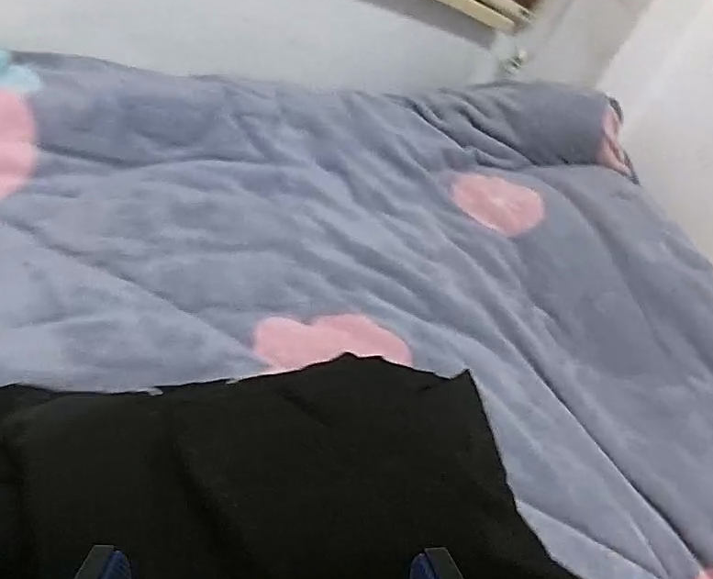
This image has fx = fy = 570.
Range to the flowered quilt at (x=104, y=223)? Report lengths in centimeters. 44.8 cm.
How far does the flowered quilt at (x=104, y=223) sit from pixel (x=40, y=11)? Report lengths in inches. 12.7 in.
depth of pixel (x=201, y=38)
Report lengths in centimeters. 67.2 cm.
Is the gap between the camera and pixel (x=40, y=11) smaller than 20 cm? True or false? False.
